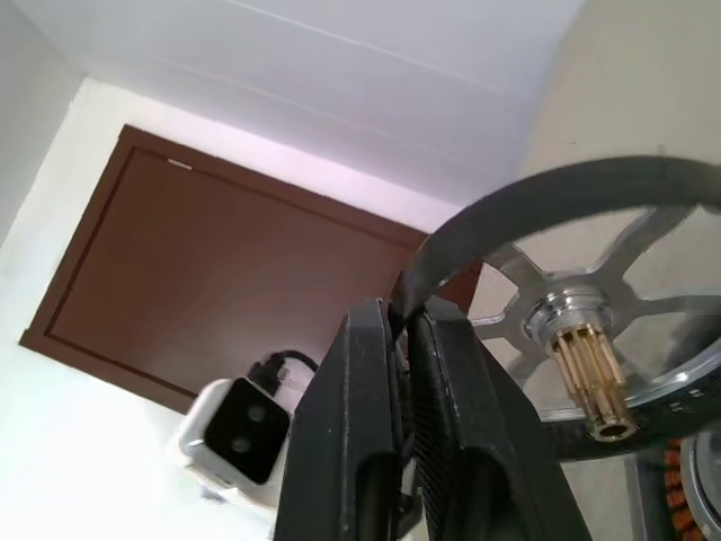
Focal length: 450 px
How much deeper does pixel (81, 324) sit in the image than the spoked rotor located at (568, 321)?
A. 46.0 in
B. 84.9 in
A.
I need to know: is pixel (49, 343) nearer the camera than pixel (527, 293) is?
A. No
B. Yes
A.
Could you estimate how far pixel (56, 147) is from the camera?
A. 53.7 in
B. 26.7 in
A.
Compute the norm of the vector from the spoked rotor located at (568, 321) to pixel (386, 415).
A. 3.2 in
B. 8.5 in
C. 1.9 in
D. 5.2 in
C.
